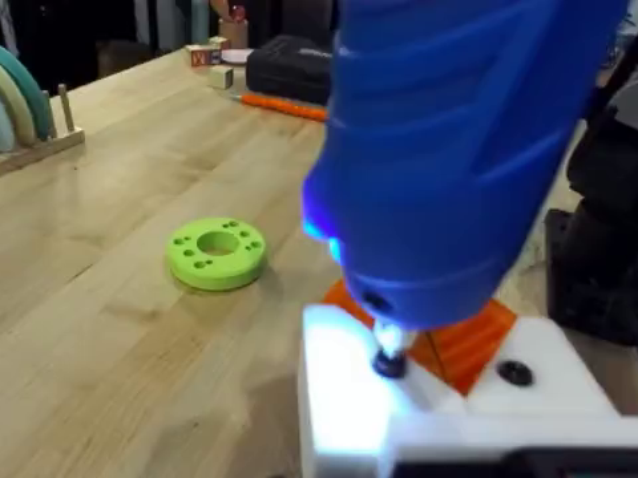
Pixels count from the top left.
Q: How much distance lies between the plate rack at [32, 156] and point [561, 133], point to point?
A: 59 cm.
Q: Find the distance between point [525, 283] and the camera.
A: 48 cm.
